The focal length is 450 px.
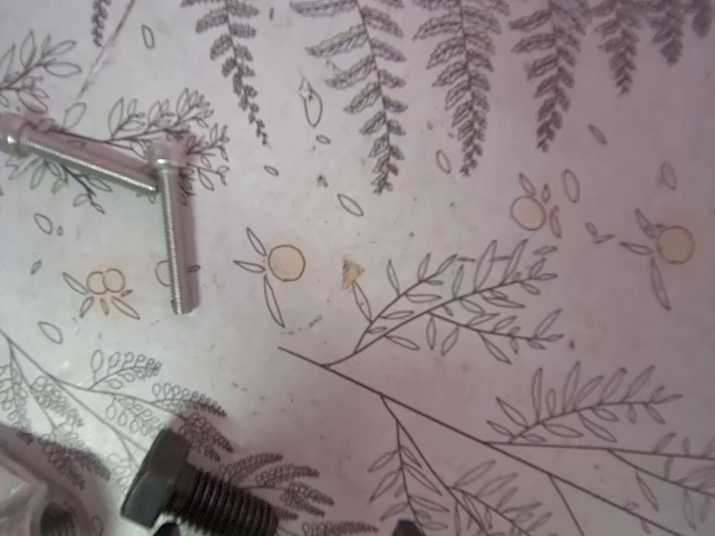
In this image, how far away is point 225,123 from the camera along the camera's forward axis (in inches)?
4.06

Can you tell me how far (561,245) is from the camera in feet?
0.374

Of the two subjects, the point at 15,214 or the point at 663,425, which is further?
the point at 663,425

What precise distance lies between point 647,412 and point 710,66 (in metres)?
0.075

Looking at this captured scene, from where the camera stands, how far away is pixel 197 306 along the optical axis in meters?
0.102

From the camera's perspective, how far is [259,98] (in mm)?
104

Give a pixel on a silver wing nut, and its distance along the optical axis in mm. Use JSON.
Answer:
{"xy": [20, 529], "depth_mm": 81}

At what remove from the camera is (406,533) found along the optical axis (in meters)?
0.089

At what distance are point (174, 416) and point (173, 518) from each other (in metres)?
0.021

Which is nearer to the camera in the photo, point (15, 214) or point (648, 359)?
point (15, 214)

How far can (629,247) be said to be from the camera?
0.116 meters

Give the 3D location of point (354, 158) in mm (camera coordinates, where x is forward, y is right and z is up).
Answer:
(107, -2, 23)

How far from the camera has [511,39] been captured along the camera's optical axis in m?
0.113

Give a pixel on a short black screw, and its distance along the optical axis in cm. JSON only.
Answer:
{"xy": [201, 497], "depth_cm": 9.0}

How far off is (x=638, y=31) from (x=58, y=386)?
0.155m

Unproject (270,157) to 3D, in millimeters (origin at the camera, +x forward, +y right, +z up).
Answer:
(105, -21, 24)

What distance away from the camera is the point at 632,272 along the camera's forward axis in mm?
116

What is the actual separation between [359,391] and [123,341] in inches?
2.26
